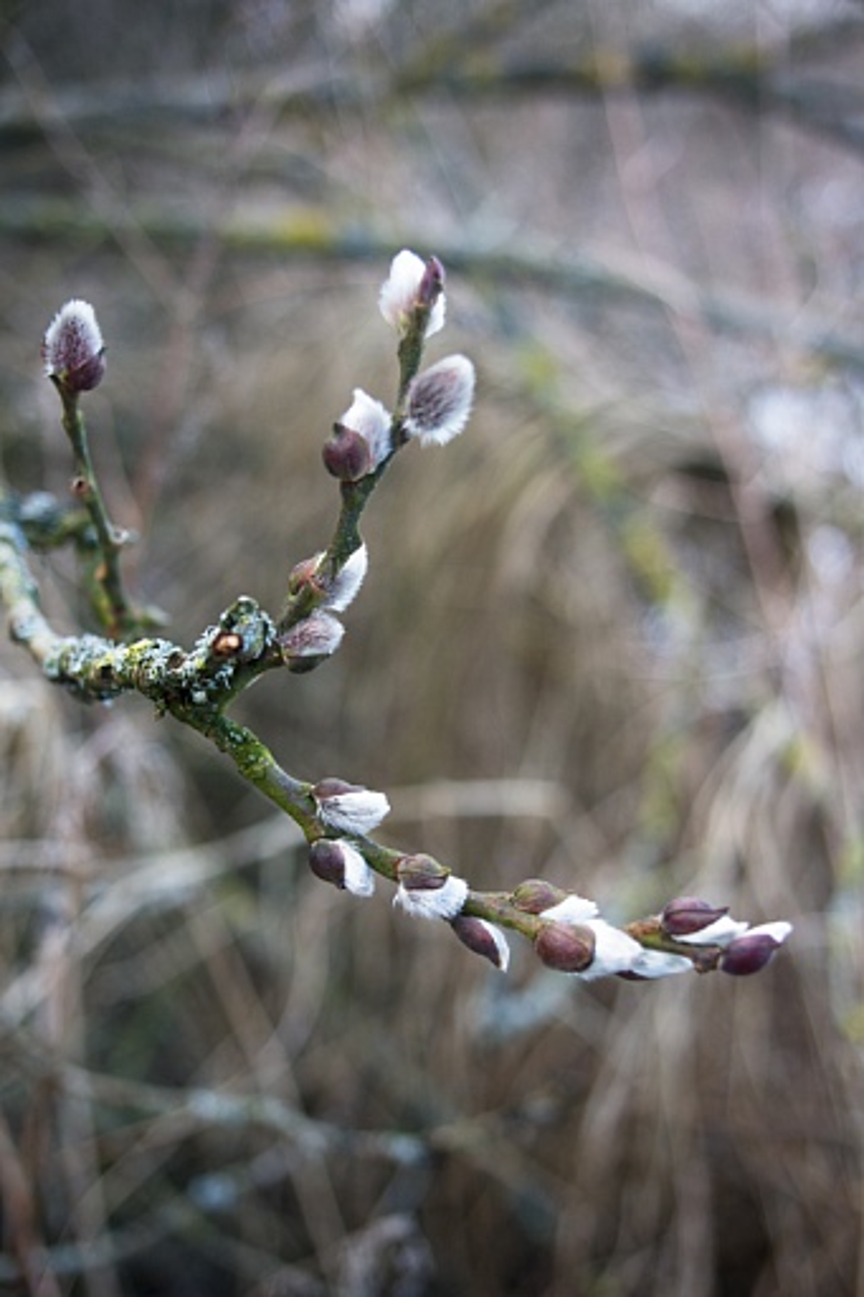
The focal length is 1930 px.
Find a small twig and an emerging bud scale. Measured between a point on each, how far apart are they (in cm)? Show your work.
Small twig: at (102, 528), depth ≈ 26.1 cm
Emerging bud scale: at (74, 348), depth ≈ 23.2 cm
Gap across the image ≈ 2.0 cm
Depth gap = 26.1 − 23.2 = 2.9 cm
Straight-line distance = √(gap across the image² + depth gap²) = √(2.0² + 2.9²) = 3.5 cm
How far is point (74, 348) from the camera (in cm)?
23.2
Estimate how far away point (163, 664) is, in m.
0.222
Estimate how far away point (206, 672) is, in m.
0.219
